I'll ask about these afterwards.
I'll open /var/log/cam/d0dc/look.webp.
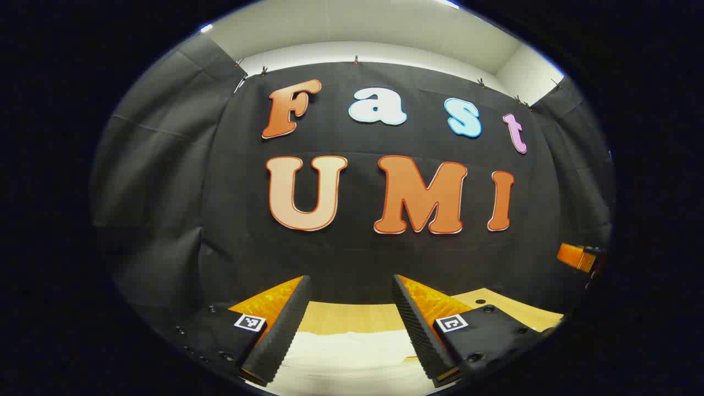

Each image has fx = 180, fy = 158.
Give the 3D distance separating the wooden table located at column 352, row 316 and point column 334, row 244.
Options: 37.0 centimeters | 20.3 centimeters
37.0 centimeters
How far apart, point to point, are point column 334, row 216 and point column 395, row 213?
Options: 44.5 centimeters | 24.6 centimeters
24.6 centimeters
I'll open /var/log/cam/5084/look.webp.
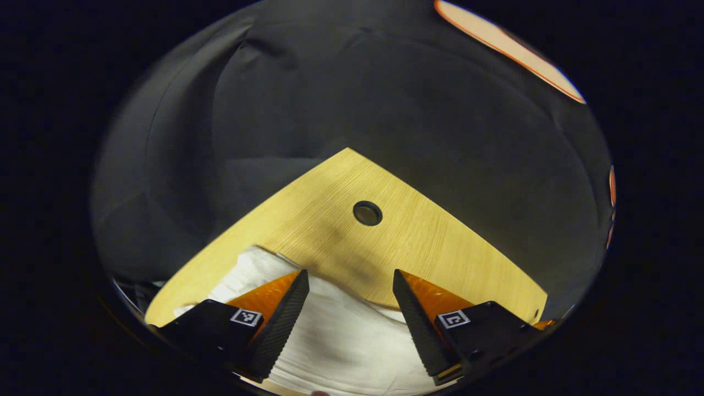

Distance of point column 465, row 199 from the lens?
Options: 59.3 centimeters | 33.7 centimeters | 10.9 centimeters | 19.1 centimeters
33.7 centimeters
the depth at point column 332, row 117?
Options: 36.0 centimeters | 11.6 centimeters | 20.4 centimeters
36.0 centimeters
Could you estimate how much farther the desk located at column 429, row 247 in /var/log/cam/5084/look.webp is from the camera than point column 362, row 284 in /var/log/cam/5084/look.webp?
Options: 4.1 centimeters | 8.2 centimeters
8.2 centimeters
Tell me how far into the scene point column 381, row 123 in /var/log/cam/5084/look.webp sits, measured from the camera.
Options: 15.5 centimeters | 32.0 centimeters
32.0 centimeters
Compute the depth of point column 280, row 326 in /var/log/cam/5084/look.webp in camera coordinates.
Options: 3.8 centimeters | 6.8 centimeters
6.8 centimeters
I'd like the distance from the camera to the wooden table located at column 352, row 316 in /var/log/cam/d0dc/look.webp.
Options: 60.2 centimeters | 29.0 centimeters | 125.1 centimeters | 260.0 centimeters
60.2 centimeters
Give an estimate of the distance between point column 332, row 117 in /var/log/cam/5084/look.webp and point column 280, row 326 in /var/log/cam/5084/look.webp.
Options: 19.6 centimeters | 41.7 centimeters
41.7 centimeters
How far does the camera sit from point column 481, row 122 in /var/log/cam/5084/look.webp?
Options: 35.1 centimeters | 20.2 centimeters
20.2 centimeters
